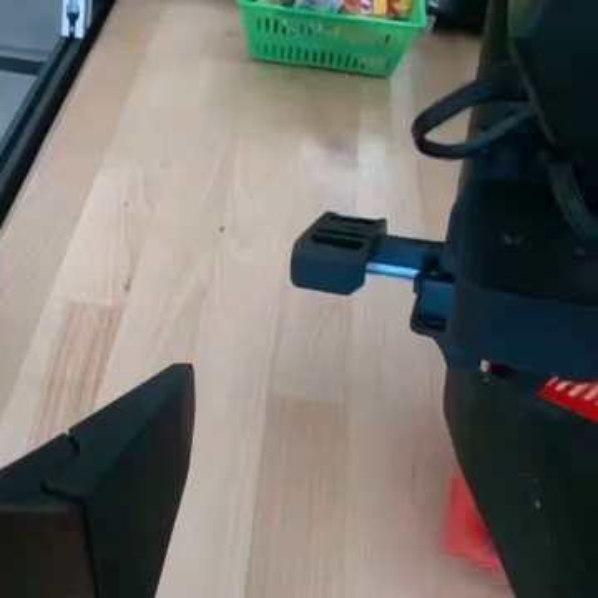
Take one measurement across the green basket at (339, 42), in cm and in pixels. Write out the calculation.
True span ≈ 13.7 cm
Edge pixels: (248, 38), (414, 38)
Span in the image = 414 − 248 = 166 px
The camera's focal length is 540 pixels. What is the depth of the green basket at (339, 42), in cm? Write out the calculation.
Depth = focal length × true span / span in the image = 540 × 13.7 / 166 = 44.6 cm
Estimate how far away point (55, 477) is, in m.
0.06
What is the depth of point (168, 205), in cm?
37.7
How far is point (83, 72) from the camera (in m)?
0.45
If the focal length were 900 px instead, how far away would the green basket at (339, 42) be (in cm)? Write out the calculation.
Depth = focal length × true span / span in the image = 900 × 13.7 / 166 = 74.3 cm
